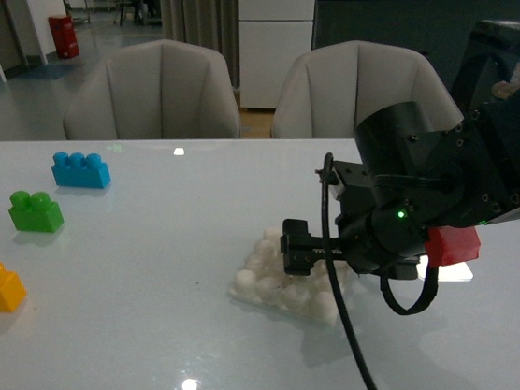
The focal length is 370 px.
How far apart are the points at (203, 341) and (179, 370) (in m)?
0.04
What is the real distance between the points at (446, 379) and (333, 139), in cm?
70.3
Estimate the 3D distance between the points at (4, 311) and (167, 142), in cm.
71.2
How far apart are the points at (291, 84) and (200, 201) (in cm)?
51.4
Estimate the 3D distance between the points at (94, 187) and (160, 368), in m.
0.39
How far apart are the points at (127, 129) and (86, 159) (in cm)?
41.8
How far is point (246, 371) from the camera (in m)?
0.37
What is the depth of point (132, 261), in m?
0.51
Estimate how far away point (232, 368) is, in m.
0.37
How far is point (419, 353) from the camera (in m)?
0.39
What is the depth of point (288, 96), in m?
0.95
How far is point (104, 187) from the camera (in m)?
0.65
